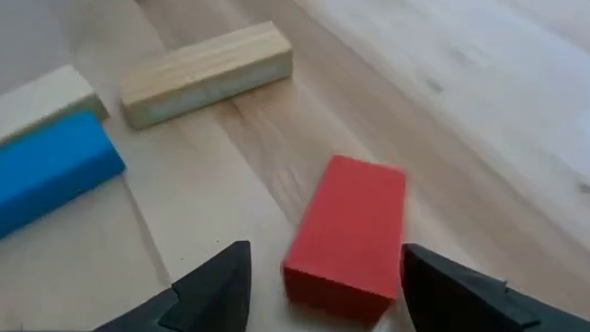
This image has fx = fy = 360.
- Estimate the red block's real width, not how big it looks in the image. A rough figure will do. Use a full sentence.
- The width of the red block is 29 millimeters.
- Range to the red block? A rough figure will do. Use a full sentence.
- The camera is separated from the red block by 97 millimeters.
